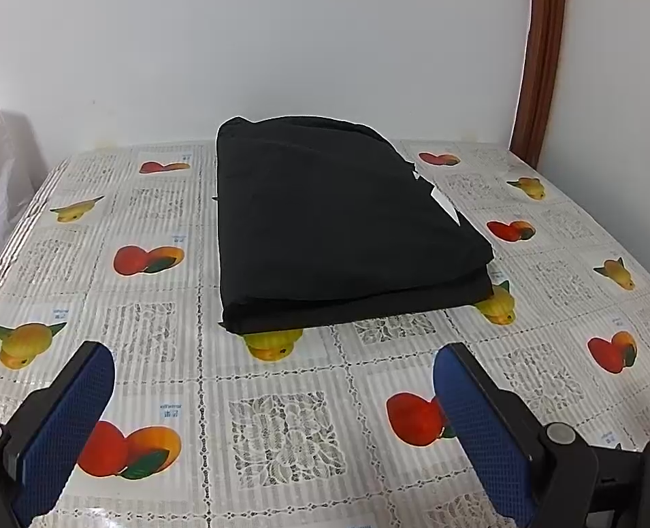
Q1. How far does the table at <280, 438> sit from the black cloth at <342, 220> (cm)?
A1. 22.8 cm

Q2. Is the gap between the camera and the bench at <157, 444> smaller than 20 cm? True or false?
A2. false

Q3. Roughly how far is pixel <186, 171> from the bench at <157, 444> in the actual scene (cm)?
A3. 47.1 cm

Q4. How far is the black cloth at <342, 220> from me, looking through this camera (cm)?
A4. 43.3 cm

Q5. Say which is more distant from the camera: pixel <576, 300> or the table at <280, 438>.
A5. pixel <576, 300>

